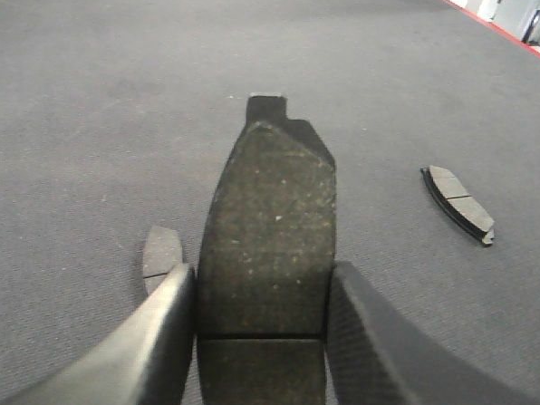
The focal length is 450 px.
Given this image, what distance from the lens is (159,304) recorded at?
0.10 metres

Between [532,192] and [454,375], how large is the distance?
534 millimetres

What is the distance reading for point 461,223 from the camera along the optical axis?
0.46 meters

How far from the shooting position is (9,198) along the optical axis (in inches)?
16.34

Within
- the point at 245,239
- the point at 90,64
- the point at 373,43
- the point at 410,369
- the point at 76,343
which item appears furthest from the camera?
the point at 373,43

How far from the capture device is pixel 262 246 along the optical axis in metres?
0.11

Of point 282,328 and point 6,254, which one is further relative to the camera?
point 6,254

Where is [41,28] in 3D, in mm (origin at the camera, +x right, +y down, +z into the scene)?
(-344, -262, 660)

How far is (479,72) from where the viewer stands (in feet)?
2.43

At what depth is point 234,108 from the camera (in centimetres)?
57.1

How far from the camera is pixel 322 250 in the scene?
11.0cm

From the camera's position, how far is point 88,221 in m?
0.41

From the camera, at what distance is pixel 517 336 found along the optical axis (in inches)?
15.20

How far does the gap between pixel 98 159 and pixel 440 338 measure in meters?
0.37

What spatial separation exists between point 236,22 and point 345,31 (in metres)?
0.20

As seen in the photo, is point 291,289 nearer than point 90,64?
Yes

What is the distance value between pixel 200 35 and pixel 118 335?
69.8cm

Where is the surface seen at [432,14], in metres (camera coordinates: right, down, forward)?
(0.336, -0.389, 0.918)

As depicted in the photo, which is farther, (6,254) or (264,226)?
(6,254)

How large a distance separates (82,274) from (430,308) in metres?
0.29

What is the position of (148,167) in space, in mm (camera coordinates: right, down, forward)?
(-129, -37, 470)

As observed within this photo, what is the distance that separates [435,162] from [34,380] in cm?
46.1

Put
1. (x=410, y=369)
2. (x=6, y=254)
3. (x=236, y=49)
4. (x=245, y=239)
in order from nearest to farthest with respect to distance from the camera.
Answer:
(x=410, y=369) → (x=245, y=239) → (x=6, y=254) → (x=236, y=49)
